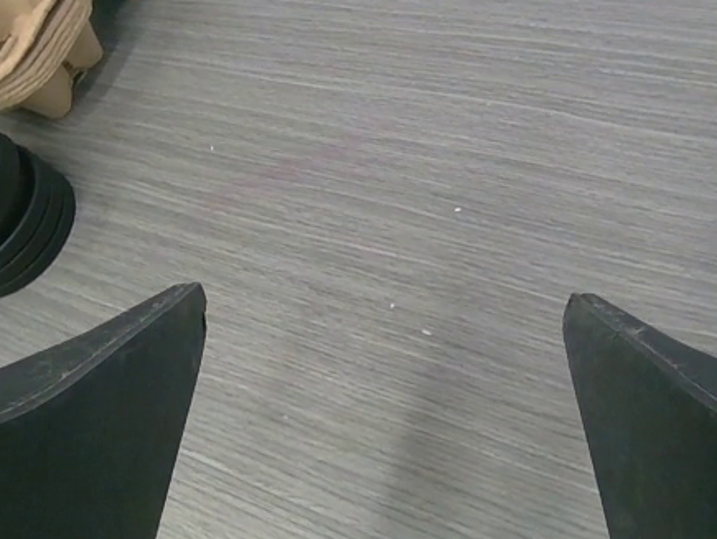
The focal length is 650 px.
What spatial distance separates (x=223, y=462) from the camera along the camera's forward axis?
0.299 m

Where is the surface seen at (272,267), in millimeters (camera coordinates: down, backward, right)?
(-1, -333, -43)

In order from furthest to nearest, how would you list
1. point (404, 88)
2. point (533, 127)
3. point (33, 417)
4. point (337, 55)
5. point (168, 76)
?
point (168, 76)
point (337, 55)
point (404, 88)
point (533, 127)
point (33, 417)

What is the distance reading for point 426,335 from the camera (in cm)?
29.4

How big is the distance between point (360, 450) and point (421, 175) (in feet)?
0.452

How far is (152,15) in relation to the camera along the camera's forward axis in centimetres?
44.4

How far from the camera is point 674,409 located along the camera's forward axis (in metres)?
0.091

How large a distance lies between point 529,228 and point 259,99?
182 mm

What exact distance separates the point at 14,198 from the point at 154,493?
0.911ft

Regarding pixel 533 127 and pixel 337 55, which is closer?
pixel 533 127

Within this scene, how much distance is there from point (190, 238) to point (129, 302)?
4.6 centimetres

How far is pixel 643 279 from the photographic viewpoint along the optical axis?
0.274 meters

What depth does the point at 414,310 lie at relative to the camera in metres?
0.301

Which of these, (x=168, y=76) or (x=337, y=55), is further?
(x=168, y=76)

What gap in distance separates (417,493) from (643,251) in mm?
143

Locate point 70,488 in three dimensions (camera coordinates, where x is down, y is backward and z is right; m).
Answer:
(0.031, -0.094, -0.040)

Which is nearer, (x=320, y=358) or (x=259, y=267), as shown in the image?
(x=320, y=358)

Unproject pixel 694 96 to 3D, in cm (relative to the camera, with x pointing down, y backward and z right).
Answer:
(-8.4, -30.1, 16.4)

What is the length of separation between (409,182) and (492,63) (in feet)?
0.275

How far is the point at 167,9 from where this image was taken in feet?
1.452

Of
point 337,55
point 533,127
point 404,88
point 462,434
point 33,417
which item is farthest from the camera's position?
point 337,55

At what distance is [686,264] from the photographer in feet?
0.890

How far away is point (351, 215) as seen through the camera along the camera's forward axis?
33.1 centimetres
